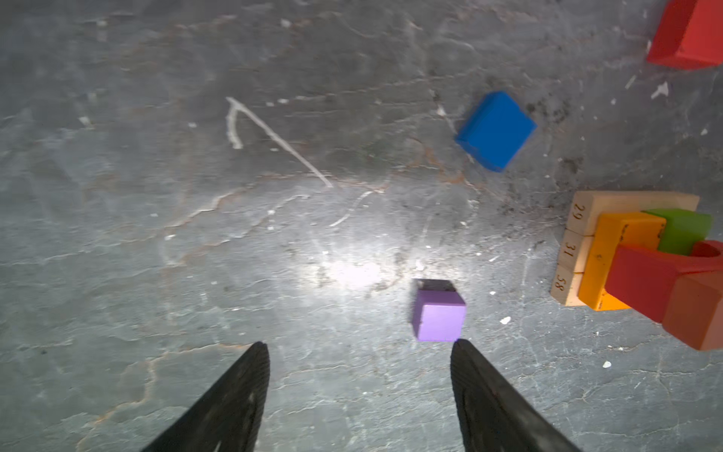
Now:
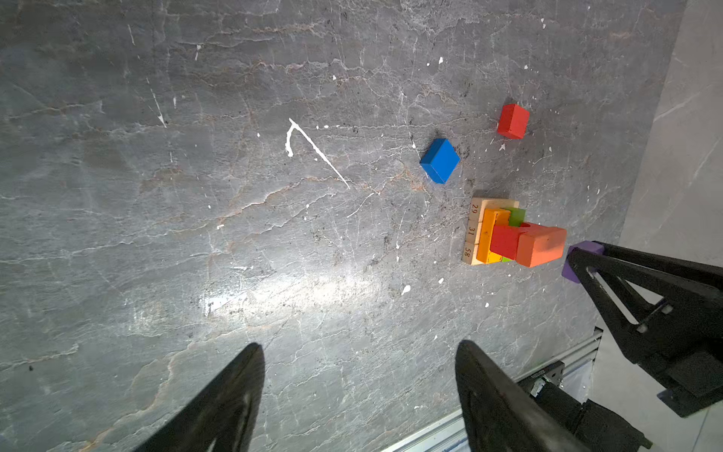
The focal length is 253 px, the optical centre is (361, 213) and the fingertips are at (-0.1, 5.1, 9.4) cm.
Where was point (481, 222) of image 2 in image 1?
[590, 237]
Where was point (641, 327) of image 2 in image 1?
out of view
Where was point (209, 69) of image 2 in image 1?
[119, 49]
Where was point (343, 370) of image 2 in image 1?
[348, 409]
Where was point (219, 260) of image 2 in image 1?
[176, 273]
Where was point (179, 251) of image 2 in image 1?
[135, 262]
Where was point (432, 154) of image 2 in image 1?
[470, 124]
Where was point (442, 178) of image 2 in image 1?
[495, 163]
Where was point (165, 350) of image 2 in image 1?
[143, 354]
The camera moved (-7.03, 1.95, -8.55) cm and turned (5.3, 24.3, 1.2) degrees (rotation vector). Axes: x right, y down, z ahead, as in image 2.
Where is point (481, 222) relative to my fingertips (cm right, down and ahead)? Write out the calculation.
In image 1: (590, 237)
Lens distortion: small
With the camera's turn undone = (590, 237) rotated by (-5.3, -24.3, -1.2) degrees = (444, 250)
Parallax in x = 444 - 481 = -37 px
Pixels from centre = 444 - 361 = 83 px
Depth = (focal length × move right - pixels from centre × move ahead) / parallax = (253 × (-7.03) - 83 × (-8.55)) / (-37) = (-1778.59 - (-709.65)) / (-37) = -1068.94 / (-37) = 28.9 cm
Right of the camera = (x - centre x) × depth / focal length = (481 - 361) × 28.9 / 253 = 13.7 cm
Down from the camera = (y - centre y) × depth / focal length = (222 - 213) × 28.9 / 253 = 1.0 cm
Offset = (right, down, depth) - fingertips = (13.7, 1.0, 28.9) - (-0.1, 5.1, 9.4) = (13.8, -4.1, 19.5) cm
Between the fingers? no
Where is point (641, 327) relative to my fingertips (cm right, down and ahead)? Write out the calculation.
In image 1: out of view, so can't triangulate
Depth by eye ≈ 18.4 cm
Right of the camera ≈ 20.4 cm
Down from the camera ≈ 7.8 cm
Offset = (right, down, depth) - fingertips = (20.4, 7.8, 18.4) - (-0.1, 5.1, 9.4) = (20.5, 2.7, 9.0) cm
Between the fingers? no
